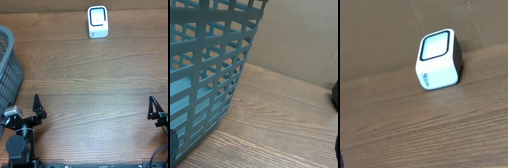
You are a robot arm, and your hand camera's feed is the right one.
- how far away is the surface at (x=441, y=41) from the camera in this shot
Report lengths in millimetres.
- 565mm or so.
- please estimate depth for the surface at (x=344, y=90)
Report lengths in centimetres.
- About 83cm.
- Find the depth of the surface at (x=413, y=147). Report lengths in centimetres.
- About 43cm from the camera.
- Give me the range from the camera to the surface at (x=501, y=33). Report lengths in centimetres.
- It's about 60cm away.
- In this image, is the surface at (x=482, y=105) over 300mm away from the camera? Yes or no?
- yes
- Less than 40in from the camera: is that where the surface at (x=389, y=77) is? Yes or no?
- yes
